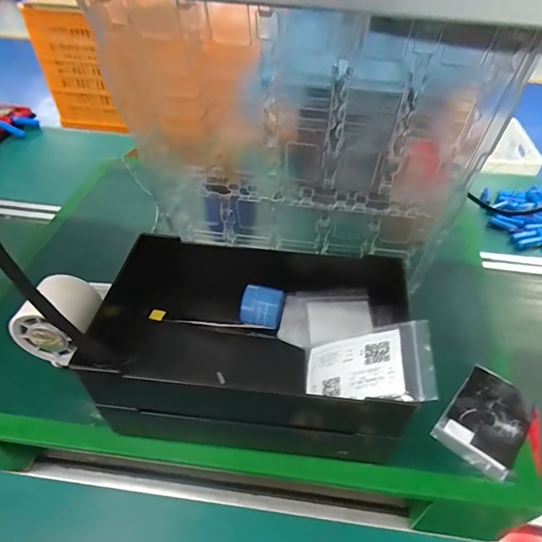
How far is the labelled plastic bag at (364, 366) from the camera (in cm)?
32.8
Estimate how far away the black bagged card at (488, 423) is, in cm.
41.0
